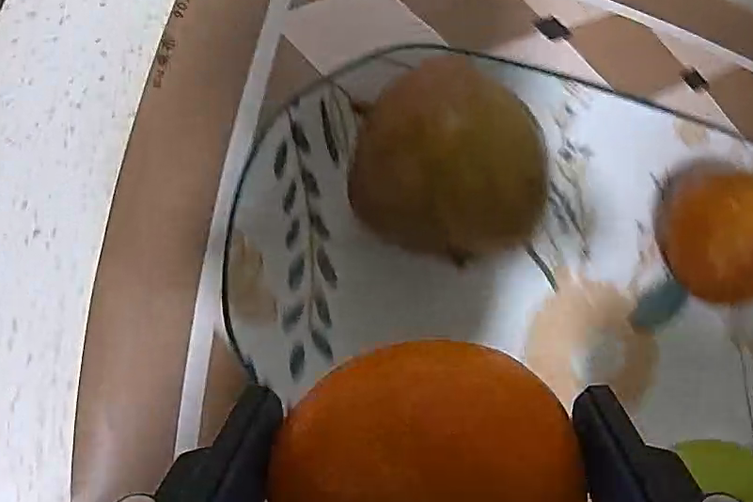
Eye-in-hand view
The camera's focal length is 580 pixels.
### Give me the width of the brown pear at (449, 160), please. Reply in plain English.
Somewhere near 6.0cm.

### Estimate how far from the lens the small orange at (727, 235) is. Reply in plain English.
Close to 19.9cm.

### I want to know how far the brown pear at (449, 160) is from the camera. Reply in plain English.
Approximately 15.8cm.

